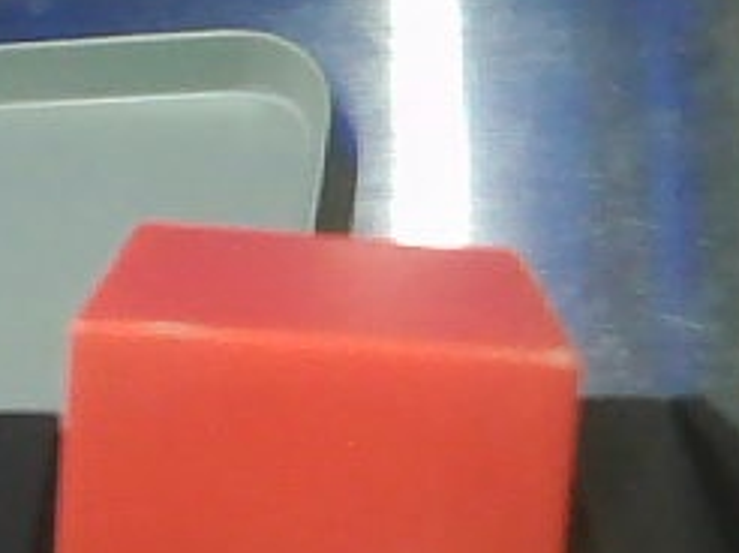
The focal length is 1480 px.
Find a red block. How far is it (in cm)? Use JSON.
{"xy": [316, 452], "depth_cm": 9.8}
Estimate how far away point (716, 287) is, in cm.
34.3
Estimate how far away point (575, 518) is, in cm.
10.6
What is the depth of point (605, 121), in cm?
38.3
